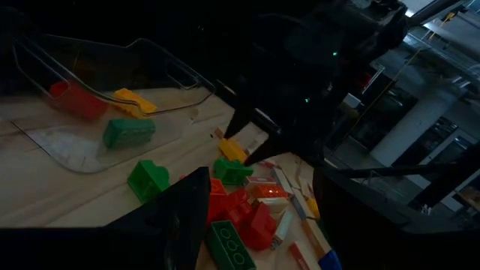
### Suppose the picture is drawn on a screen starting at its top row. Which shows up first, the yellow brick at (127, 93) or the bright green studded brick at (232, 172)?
the yellow brick

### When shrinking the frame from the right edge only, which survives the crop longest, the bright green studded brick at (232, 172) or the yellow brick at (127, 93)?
the yellow brick

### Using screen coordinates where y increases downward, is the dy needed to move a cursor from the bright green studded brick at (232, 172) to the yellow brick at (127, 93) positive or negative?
negative

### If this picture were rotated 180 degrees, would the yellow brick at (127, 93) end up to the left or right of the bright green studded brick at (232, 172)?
right

